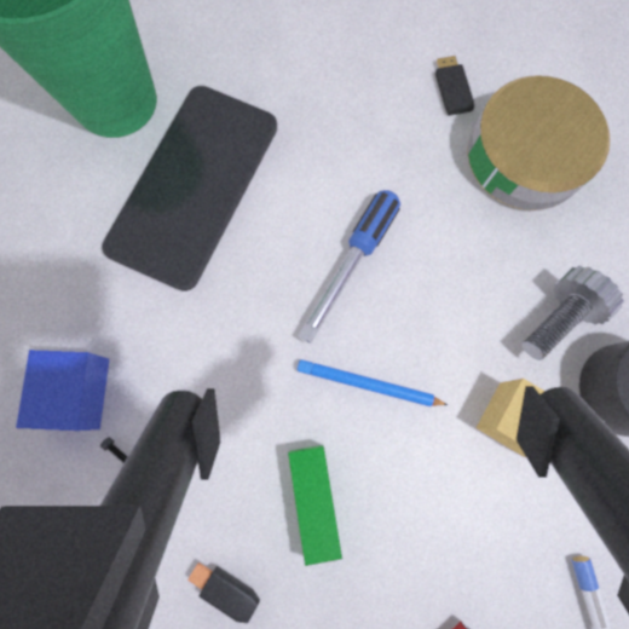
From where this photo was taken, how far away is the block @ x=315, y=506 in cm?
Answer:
26.7
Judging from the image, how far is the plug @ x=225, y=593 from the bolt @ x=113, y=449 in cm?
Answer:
10.7
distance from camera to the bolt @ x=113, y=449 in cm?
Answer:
28.6
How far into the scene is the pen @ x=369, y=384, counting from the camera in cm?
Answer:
29.3
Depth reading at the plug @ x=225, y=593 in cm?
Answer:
26.5
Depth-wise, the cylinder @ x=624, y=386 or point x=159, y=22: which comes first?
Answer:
cylinder @ x=624, y=386
